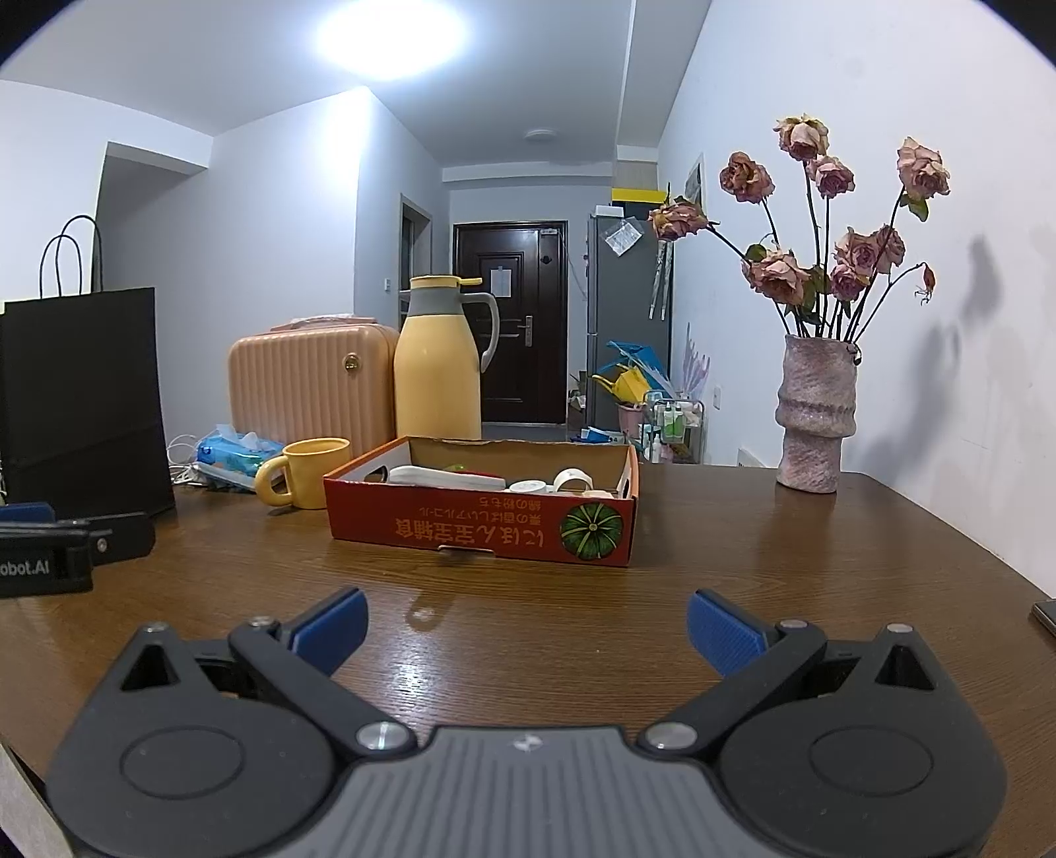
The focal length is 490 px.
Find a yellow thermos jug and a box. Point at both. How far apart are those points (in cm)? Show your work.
Yellow thermos jug: at (437, 367), depth ~ 71.5 cm
Box: at (566, 528), depth ~ 45.8 cm
Gap across the image ~ 27.2 cm
Depth gap = 71.5 - 45.8 = 25.7 cm
Distance = sqrt(gap across the image**2 + depth gap**2) = sqrt(27.2**2 + 25.7**2) = 37.4 cm
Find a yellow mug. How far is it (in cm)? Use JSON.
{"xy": [305, 460], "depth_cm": 58.4}
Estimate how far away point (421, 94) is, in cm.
258.1
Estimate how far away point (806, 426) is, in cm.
65.0
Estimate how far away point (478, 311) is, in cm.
469.4
